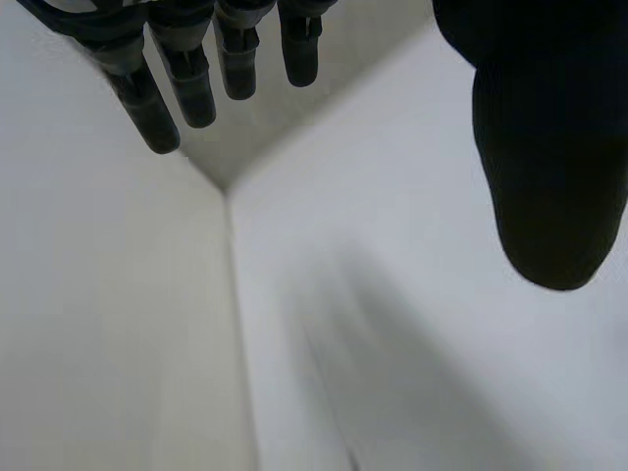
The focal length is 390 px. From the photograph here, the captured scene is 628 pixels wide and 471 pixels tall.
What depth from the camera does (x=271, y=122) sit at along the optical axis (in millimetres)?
676

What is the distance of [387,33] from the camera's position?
2.110 ft

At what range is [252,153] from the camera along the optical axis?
2.291 feet

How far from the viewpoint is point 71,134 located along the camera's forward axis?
435mm

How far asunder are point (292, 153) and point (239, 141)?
0.382ft

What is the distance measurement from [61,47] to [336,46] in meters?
0.400

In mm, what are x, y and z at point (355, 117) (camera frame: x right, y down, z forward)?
(60, -180, 570)

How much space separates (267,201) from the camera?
1.894 feet

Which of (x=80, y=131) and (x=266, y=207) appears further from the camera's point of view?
(x=266, y=207)

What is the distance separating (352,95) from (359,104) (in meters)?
0.046

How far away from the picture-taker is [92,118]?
49.2 centimetres

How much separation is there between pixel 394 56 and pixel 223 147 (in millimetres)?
329

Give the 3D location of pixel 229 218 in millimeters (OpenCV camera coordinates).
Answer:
(-142, -34, 638)

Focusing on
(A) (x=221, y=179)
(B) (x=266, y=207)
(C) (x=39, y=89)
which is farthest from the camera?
(A) (x=221, y=179)

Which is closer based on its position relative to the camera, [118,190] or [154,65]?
[118,190]

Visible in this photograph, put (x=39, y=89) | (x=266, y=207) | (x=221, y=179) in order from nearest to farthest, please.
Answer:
(x=39, y=89) → (x=266, y=207) → (x=221, y=179)

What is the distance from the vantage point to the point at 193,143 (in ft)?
2.176

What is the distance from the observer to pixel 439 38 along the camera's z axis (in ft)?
1.857

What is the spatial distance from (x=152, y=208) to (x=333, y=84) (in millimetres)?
374

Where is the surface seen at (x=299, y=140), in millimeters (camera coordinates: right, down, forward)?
(-25, -163, 641)

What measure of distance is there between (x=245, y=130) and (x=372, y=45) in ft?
0.848

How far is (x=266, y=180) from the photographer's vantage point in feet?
2.044

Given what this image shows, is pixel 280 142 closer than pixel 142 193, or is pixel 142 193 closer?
pixel 142 193
